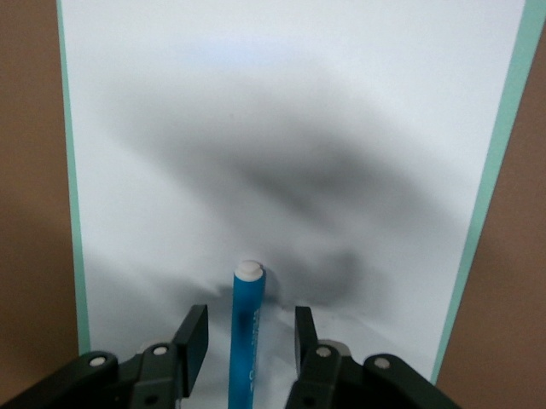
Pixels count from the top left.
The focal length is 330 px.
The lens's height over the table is 17 cm.
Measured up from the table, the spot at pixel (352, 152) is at 0 cm.
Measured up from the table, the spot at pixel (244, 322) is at 2 cm.
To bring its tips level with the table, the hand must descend 3 cm.
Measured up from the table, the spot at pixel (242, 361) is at 2 cm.
